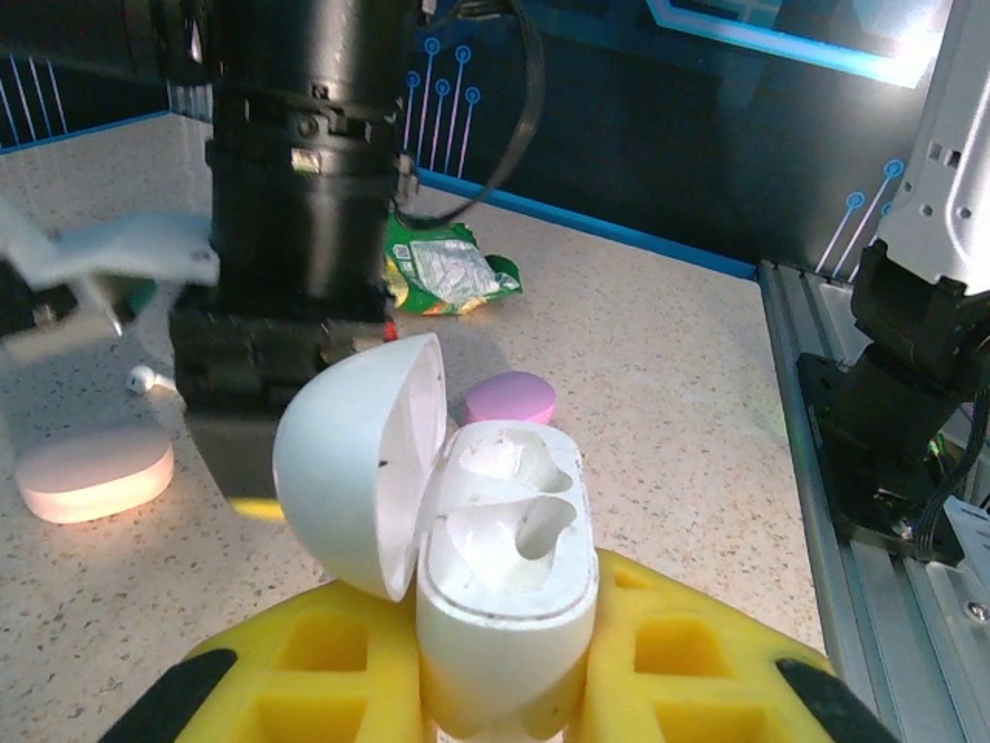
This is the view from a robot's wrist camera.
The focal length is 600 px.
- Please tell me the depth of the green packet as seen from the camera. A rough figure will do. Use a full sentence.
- The green packet lies at roughly 18 inches from the camera.
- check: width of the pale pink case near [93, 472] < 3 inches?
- yes
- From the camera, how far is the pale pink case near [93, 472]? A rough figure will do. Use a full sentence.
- The pale pink case near [93, 472] sits 10 inches from the camera.
